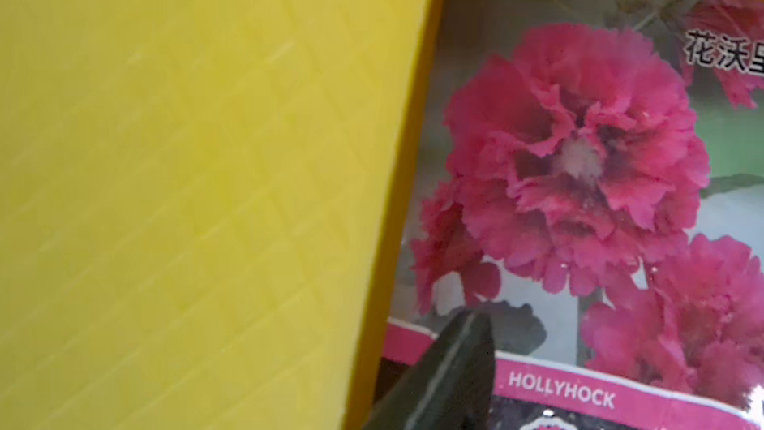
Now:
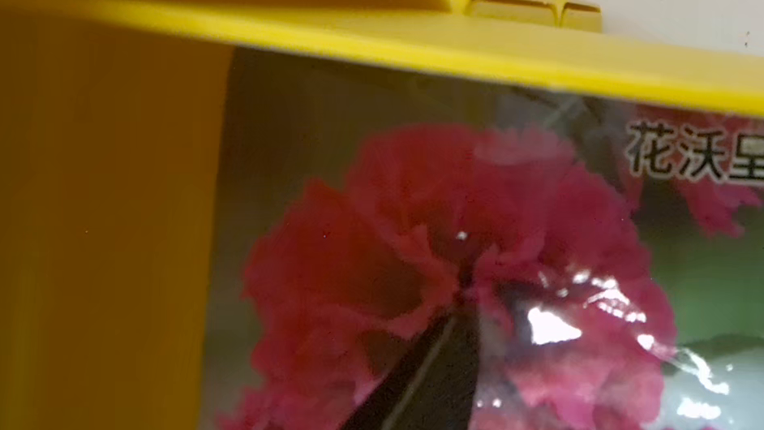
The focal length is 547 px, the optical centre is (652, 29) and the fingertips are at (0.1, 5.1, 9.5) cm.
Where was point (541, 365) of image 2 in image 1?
[622, 183]
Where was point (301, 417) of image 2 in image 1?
[473, 200]
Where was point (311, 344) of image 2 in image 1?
[484, 154]
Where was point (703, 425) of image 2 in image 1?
[723, 233]
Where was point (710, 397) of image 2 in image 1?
[728, 213]
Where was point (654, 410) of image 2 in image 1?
[692, 220]
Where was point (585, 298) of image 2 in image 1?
[653, 142]
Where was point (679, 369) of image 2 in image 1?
[710, 194]
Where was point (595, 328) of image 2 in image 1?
[658, 162]
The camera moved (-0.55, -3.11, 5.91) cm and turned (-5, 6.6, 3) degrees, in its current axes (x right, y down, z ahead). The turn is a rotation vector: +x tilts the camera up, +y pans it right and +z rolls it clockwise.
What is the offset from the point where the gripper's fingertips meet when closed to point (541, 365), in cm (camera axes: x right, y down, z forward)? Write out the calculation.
Match in image 1: (622, 183)
Lens distortion: small
Corrected for the turn = (622, 183) rotated by (5, -6.6, -3) degrees = (566, 137)
Shift in y = 137 - 365 = -228 px
Pixels from centre = 137 - 29 = 108 px
Depth = (focal length · move down - pixels from centre · move ahead) / shift = (547 · (-3.11) - 108 · 5.91) / (-228) = (-1701.17 - 638.28) / (-228) = -2339.45 / (-228) = 10.3 cm
Right of the camera ≈ -2.1 cm
Down from the camera ≈ 5.9 cm
From the fingertips = (right, down, depth) - fingertips = (-2.1, 5.9, 10.3) - (0.1, 5.1, 9.5) = (-2.2, 0.8, 0.8) cm
Would the fingertips close on that exact spot? maybe
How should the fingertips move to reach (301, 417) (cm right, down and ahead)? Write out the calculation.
Match in image 1: (473, 200)
Lens distortion: small
Corrected for the turn = (473, 200) rotated by (5, -6.6, -3) degrees = (414, 166)
Shift in y = 166 - 417 = -251 px
Pixels from centre = 166 - 29 = 137 px
Depth = (focal length · move down - pixels from centre · move ahead) / shift = (547 · (-3.11) - 137 · 5.91) / (-251) = (-1701.17 - 809.67) / (-251) = -2510.84 / (-251) = 10.0 cm
Right of the camera ≈ -6.5 cm
Down from the camera ≈ 6.6 cm
From the fingertips = (right, down, depth) - fingertips = (-6.5, 6.6, 10.0) - (0.1, 5.1, 9.5) = (-6.6, 1.5, 0.5) cm
Would the fingertips close on that exact spot? no
